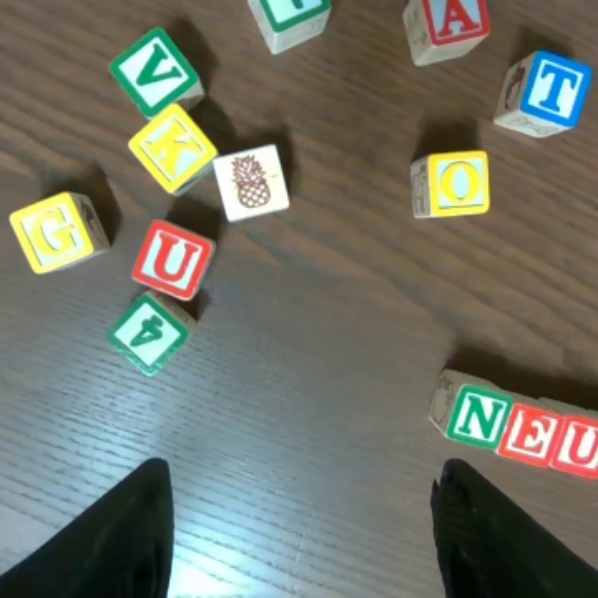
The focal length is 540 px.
Prompt: The gripper tips — how far from the K-sided block located at (441, 39)?
Response: The gap is 0.230 m.

Prompt: Does the yellow-faced cube located at (171, 147) lie left or right of the jaws?
Response: Pretty sure it's left.

Prompt: Determine the axial distance between the fingertips and the yellow-faced cube located at (171, 147).
Response: Looks like 0.181 m.

Prompt: As seen by the hand camera, should the hand move up or down to line up on the yellow-faced cube located at (171, 147)?
Response: The gripper should go up.

